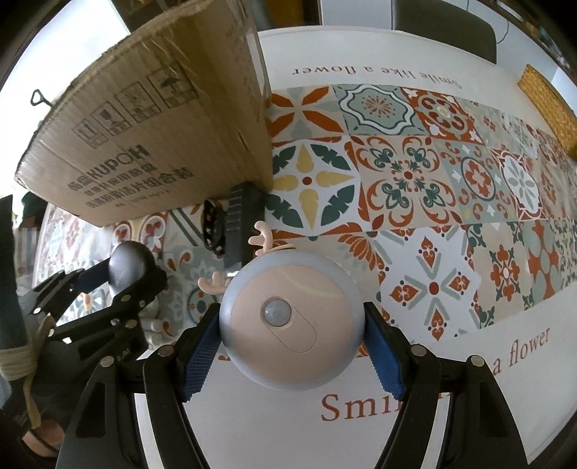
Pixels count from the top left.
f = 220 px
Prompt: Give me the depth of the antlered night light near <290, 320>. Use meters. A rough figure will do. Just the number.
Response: 0.09

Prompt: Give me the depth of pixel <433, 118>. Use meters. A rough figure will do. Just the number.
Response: 0.19

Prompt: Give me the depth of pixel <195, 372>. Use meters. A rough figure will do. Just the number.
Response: 0.07

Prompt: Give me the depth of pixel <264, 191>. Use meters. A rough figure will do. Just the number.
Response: 0.17

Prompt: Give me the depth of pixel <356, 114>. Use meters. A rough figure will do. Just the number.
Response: 0.20

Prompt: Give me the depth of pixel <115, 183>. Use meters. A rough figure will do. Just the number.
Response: 0.13

